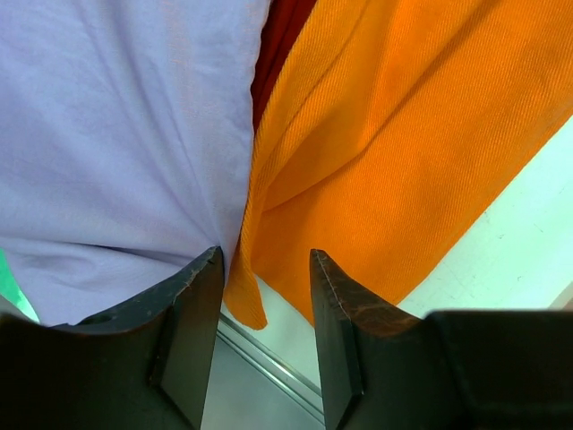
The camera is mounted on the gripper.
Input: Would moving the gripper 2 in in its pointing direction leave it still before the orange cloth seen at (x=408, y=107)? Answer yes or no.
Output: Yes.
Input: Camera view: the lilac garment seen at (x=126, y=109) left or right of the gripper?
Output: Left.
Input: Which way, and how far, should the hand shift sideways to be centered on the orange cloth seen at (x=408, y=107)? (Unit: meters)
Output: 0.079 m right.
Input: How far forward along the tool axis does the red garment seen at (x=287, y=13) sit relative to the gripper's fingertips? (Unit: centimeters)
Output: 9.2 cm.
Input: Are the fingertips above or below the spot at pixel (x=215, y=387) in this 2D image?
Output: Above.
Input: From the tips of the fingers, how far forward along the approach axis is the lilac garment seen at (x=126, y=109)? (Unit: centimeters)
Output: 5.6 cm.
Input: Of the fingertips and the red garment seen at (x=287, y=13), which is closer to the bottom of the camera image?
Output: The fingertips.
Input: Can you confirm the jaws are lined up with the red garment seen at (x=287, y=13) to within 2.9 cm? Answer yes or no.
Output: No.
